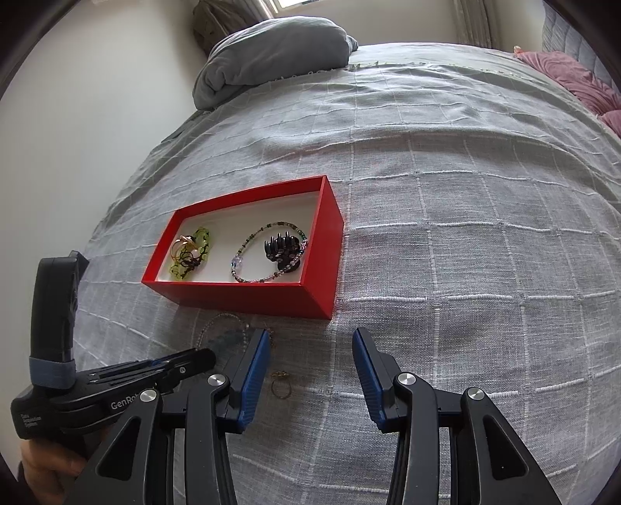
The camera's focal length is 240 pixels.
camera-nearest of the point at (191,285) and the point at (167,375) - The point at (167,375).
camera distance the point at (392,168) minus the point at (347,320) - 0.07 meters.
the point at (403,247) depth (from camera) - 0.18 meters.
farthest of the point at (139,251) and the point at (349,339) - The point at (139,251).
distance between the point at (349,339) and the point at (392,168) - 0.19 meters.
